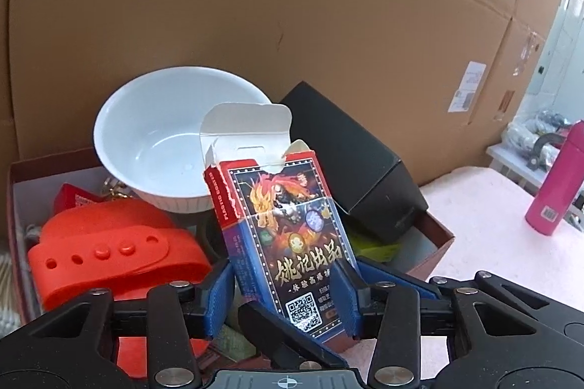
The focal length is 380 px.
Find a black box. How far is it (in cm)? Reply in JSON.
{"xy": [370, 183], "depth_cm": 20.8}
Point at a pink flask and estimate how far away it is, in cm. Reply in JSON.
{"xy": [581, 147], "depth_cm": 44.0}
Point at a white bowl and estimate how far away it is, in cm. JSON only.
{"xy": [148, 125], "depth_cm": 24.2}
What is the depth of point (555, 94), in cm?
107.0
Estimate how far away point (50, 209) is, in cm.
24.1
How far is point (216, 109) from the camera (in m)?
0.155
